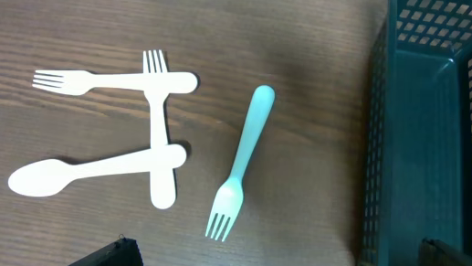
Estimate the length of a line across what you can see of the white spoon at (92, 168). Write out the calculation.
Real size ≈ 16.1 cm
Opposite edges: (9, 185), (185, 150)
Size in the image = √((185 − 9)² + (185 − 150)²) = 179 px
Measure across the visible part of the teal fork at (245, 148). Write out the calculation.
Real size ≈ 16.1 cm
Opposite edges: (215, 239), (266, 86)
Size in the image = √((266 − 215)² + (239 − 86)²) = 161 px
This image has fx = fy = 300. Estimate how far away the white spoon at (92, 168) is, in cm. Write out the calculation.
Distance from the camera = focal length × real size / size in the image = 300 × 16.1 / 179 = 27.0 cm
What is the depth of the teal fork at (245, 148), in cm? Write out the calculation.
Distance from the camera = focal length × real size / size in the image = 300 × 16.1 / 161 = 30.0 cm
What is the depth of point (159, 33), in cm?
32.4
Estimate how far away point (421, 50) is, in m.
0.331
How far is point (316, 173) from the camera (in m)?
0.297
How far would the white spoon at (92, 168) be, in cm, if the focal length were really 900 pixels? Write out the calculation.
Distance from the camera = focal length × real size / size in the image = 900 × 16.1 / 179 = 80.9 cm
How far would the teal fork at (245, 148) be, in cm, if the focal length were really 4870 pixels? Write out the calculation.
Distance from the camera = focal length × real size / size in the image = 4870 × 16.1 / 161 = 487.0 cm
